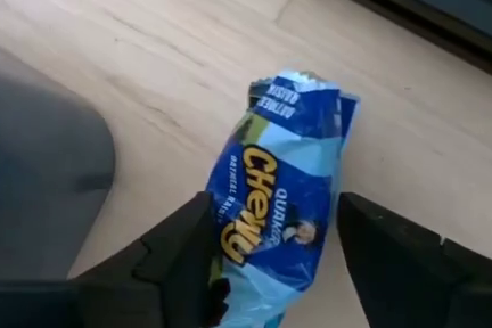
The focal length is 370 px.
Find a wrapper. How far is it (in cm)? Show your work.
Pixel: (275, 177)
Opposite edges: (213, 196), (325, 229)
Size in pixels = √((325 − 213)² + (229 − 196)²) = 117 px
Physical size ≈ 3.0 cm
Distance from the camera = focal length × physical size / size in pixels = 370 × 3.0 / 117 = 9.5 cm
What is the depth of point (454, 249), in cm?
6.8
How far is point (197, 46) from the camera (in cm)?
12.1
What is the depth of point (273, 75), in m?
0.11
